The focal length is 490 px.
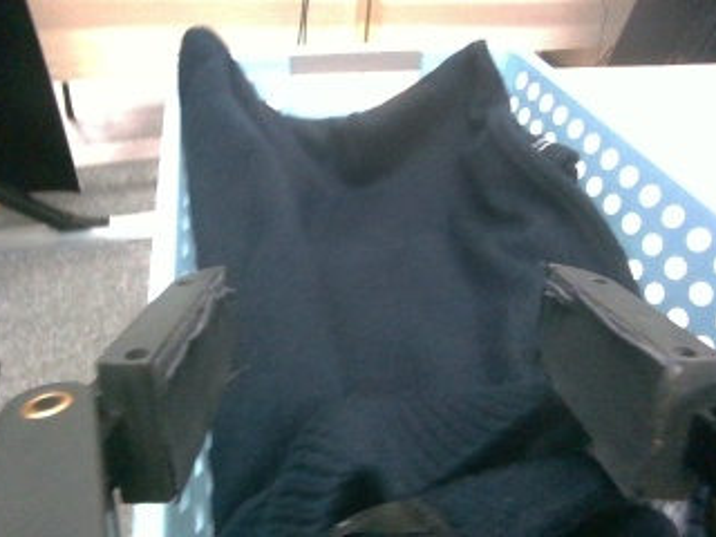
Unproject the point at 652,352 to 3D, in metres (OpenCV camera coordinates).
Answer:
(0.044, 0.013, 0.074)

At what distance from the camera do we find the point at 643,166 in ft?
0.718

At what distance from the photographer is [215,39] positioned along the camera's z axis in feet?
0.776

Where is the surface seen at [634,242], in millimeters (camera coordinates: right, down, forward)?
(126, -12, 225)

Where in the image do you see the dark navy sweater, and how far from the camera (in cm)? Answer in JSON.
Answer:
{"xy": [390, 256], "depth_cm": 25.2}

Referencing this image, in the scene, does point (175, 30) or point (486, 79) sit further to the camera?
point (175, 30)

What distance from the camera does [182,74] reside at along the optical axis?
0.230m

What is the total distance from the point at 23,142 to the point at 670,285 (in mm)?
1236

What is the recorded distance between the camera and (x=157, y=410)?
7.0 cm

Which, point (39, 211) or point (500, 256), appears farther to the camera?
point (39, 211)

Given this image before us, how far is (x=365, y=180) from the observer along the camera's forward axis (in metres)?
0.296

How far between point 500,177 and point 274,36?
4.340ft

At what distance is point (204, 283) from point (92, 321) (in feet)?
3.530

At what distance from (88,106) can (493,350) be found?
6.136ft

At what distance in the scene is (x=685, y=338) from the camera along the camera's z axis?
0.076 metres

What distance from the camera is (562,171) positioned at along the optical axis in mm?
243

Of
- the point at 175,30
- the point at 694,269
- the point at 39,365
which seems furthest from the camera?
the point at 175,30

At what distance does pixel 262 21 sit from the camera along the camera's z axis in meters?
1.345
